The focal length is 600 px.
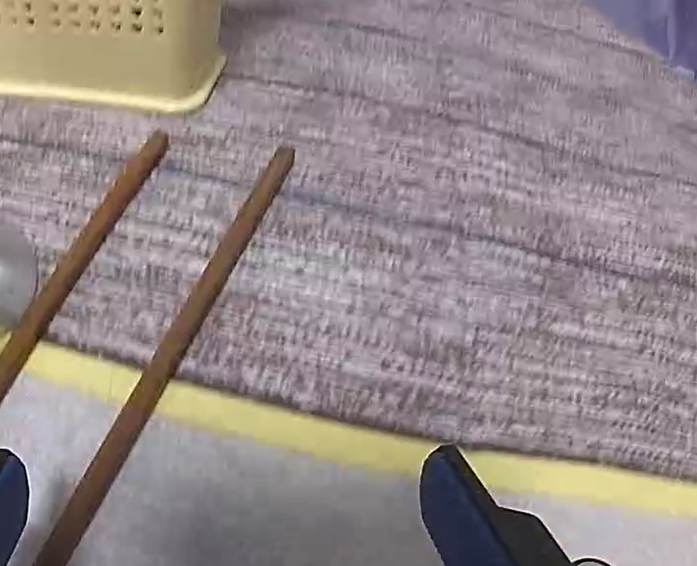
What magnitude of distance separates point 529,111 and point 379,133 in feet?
0.30

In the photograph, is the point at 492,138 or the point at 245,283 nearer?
the point at 245,283

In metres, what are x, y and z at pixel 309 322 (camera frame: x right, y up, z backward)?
(-0.011, -0.011, -0.176)

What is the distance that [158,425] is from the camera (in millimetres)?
143

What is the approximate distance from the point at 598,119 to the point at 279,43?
176mm

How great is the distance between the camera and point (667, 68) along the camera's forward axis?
38.1 centimetres

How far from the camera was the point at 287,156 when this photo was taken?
22.5cm

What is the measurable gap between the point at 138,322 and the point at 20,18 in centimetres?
14.7

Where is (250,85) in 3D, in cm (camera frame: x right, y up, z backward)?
(-4.2, 9.0, -26.1)

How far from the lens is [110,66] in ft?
0.73

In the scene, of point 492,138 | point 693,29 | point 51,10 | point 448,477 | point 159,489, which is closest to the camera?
point 448,477

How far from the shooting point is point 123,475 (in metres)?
0.13

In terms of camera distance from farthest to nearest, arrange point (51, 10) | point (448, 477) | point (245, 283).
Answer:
point (51, 10), point (245, 283), point (448, 477)

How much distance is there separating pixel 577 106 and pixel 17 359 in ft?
0.97

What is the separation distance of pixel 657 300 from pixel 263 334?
0.15m

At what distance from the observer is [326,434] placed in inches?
5.95

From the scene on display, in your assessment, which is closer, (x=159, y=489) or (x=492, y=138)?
(x=159, y=489)

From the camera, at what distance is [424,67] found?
301 millimetres

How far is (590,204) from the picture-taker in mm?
242

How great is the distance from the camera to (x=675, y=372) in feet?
0.61

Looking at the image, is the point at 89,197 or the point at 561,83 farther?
the point at 561,83

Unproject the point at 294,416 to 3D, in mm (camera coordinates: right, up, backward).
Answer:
(-13, -35, -153)

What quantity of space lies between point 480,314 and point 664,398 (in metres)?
0.07
